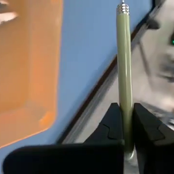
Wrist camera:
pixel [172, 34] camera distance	294 cm
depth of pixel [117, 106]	9 cm
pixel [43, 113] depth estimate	26 cm
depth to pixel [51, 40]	22 cm
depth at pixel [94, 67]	37 cm
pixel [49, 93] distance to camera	25 cm
